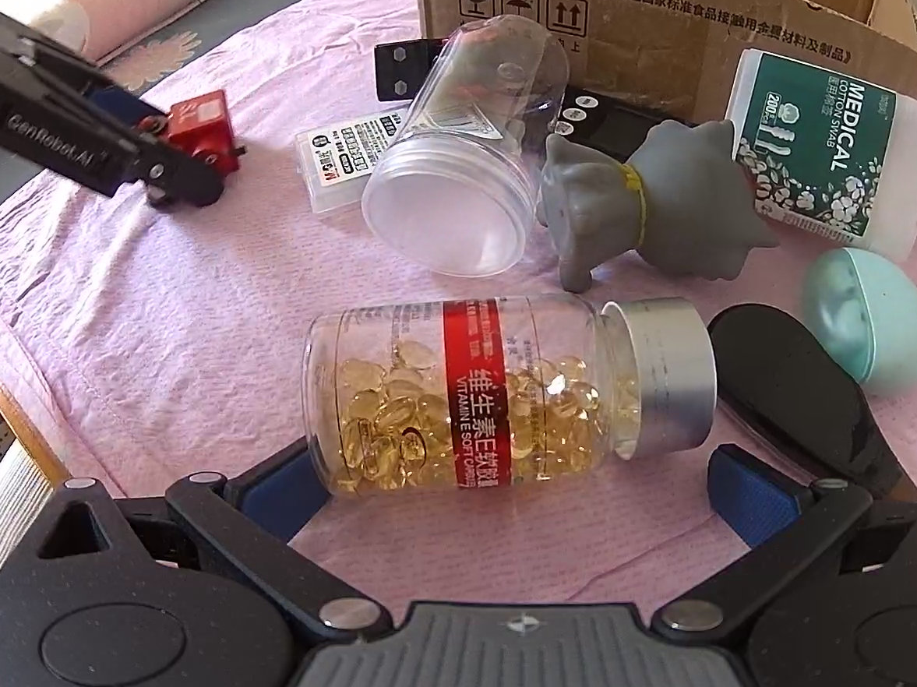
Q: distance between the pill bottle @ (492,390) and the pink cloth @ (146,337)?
13.9 cm
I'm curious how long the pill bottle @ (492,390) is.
9.4 cm
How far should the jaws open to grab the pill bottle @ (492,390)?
4.4 cm
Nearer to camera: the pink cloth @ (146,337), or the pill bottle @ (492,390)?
The pill bottle
